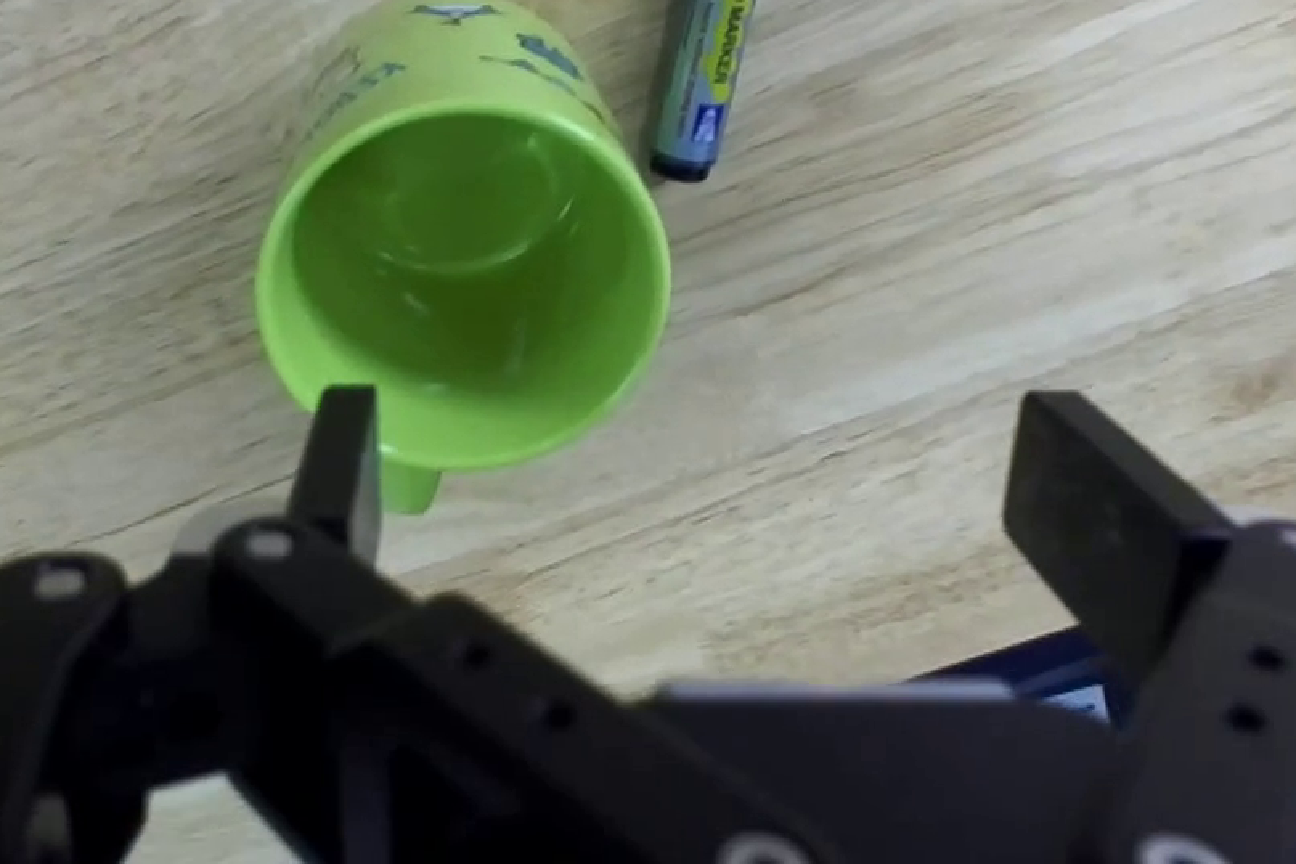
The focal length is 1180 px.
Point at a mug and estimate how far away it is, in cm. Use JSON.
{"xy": [464, 248], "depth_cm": 32.9}
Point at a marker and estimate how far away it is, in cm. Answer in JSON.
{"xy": [721, 26], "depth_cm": 29.6}
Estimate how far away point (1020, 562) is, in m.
0.41
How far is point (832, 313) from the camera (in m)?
0.36
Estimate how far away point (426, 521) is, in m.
0.39
